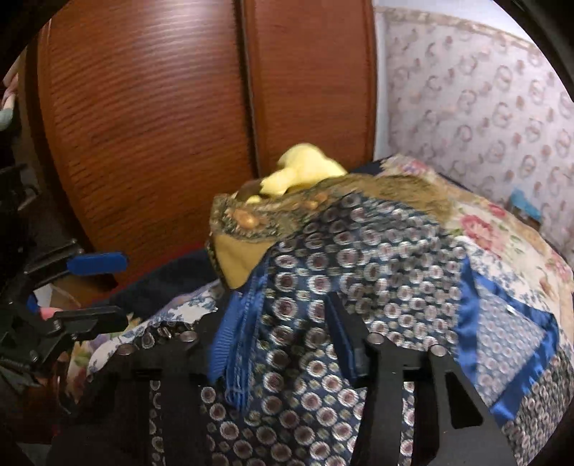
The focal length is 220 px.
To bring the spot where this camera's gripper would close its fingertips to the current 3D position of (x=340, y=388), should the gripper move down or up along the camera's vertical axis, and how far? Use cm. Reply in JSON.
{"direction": "down", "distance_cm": 8.2}

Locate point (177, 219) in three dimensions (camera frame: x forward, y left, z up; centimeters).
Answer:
(71.4, 36.4, 6.3)

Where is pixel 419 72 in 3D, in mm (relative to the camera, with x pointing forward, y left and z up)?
(1178, -1158, 1384)

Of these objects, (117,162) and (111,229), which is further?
(111,229)

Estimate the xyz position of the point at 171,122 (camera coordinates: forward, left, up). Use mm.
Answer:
(538, 328, 343)

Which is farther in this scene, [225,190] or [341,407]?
[225,190]

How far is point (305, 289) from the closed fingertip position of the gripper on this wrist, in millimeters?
30

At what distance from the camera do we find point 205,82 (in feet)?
1.731

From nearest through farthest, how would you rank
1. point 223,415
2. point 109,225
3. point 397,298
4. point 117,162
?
point 223,415, point 397,298, point 117,162, point 109,225

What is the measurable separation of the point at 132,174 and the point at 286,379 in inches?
26.55

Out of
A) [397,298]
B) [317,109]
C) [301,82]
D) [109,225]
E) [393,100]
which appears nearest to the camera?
[397,298]

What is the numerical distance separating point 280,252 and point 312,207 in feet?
0.412

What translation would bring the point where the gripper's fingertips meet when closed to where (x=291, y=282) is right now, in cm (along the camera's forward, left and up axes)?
(2.7, -0.6, 0.4)

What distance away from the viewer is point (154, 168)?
1.894ft

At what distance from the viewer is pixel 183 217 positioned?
2.379ft

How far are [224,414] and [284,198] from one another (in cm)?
27.1

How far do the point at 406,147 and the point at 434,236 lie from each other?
1968 millimetres

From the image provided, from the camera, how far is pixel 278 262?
0.556 feet

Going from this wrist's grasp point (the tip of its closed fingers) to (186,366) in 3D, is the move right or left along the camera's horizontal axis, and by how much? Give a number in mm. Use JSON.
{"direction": "left", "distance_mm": 32}

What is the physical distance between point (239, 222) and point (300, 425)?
21.0 centimetres

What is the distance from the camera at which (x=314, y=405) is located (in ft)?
0.428

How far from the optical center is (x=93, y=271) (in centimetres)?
13.1

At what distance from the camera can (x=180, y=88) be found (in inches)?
19.39

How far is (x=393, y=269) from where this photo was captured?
0.193 m

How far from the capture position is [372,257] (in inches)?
7.27

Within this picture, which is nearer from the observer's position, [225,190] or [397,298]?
[397,298]

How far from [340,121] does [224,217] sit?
0.892 metres
